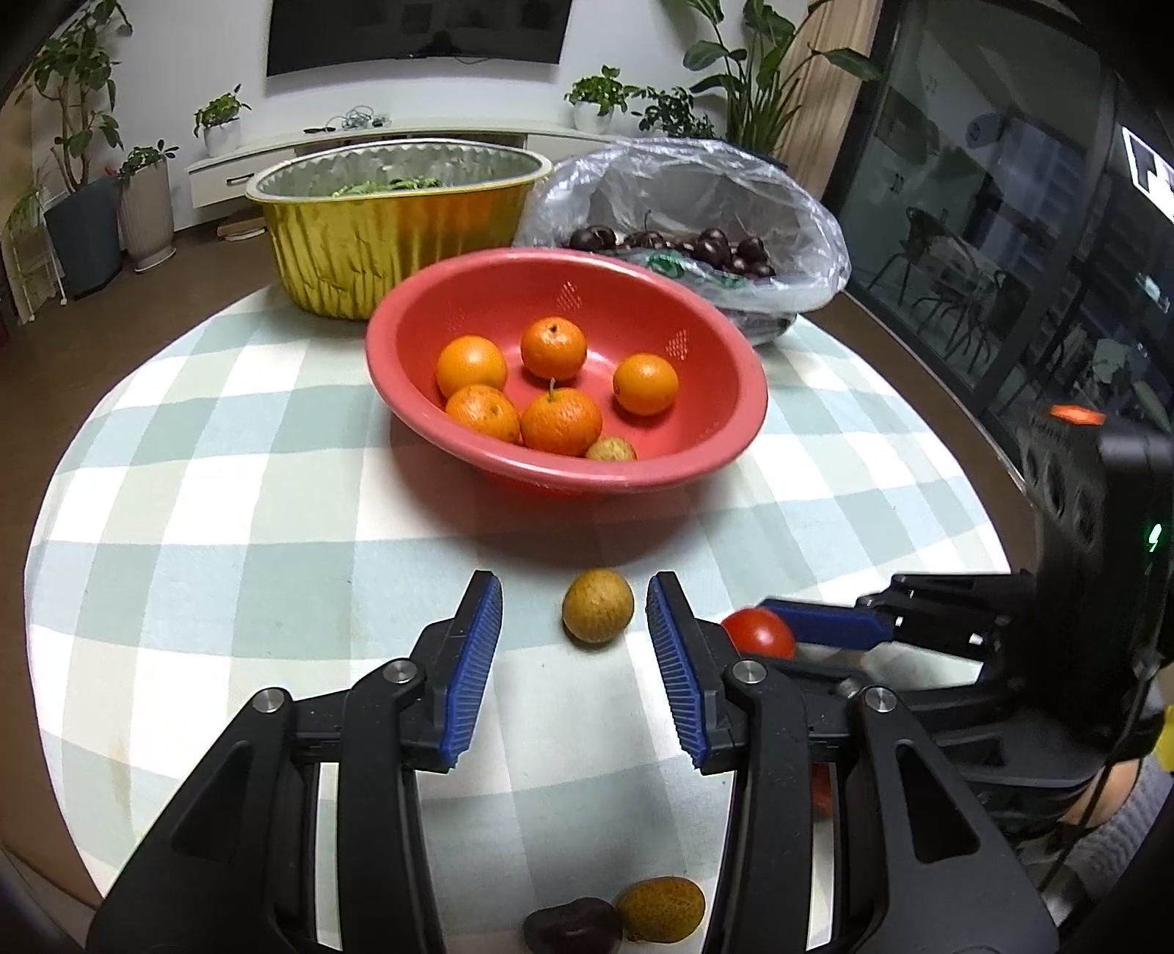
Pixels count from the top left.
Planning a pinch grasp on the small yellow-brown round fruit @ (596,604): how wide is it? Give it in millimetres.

25 millimetres.

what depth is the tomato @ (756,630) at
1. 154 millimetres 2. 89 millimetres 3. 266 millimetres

1

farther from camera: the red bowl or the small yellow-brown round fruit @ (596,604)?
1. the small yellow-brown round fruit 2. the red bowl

2

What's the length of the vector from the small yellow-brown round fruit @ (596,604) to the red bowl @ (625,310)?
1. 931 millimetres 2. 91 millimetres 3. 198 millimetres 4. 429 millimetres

3

